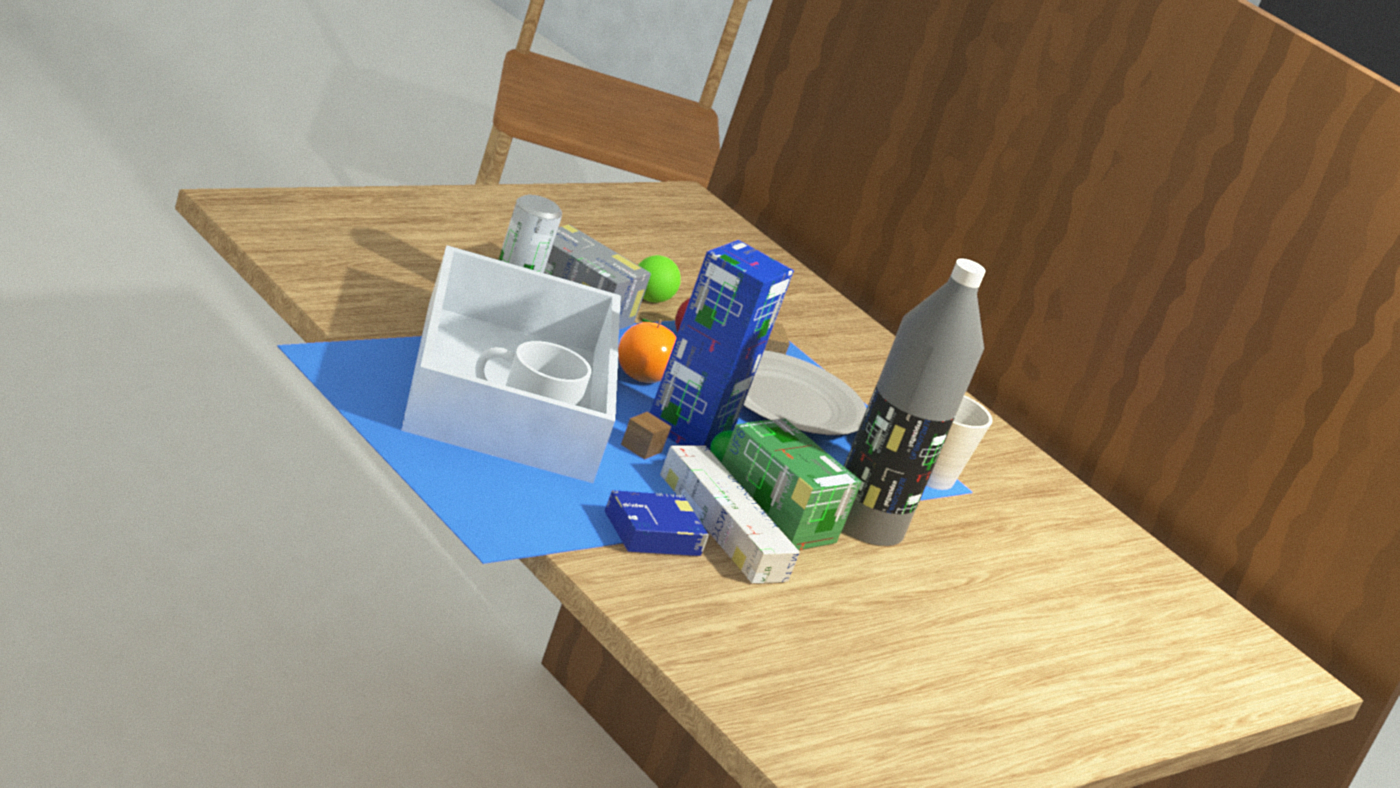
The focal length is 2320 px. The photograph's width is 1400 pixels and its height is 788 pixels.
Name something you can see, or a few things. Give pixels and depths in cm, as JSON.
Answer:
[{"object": "bottle", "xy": [914, 407], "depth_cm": 235.1}]

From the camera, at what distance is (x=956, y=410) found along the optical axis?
93.54 inches

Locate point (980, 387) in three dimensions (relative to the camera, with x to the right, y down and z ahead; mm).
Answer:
(348, -8, 2880)

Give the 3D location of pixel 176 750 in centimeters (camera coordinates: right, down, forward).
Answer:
(-70.4, 47.9, 311.7)

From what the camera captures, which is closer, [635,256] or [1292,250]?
[1292,250]

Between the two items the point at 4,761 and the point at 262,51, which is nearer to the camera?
the point at 4,761

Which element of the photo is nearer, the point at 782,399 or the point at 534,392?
the point at 534,392

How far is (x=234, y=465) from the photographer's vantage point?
3.79 metres

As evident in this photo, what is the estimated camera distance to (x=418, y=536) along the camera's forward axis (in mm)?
3782

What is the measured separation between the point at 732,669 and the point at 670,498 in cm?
24.5

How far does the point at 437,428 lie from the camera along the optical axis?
2.31 meters

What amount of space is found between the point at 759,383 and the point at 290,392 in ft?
5.25

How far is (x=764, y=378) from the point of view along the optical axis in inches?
105.62

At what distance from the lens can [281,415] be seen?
156.78 inches

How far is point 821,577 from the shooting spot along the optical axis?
233.0cm

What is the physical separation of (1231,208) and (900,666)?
716mm

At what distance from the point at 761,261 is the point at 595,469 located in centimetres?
28.7

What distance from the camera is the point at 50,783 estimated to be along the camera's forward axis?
2.98m
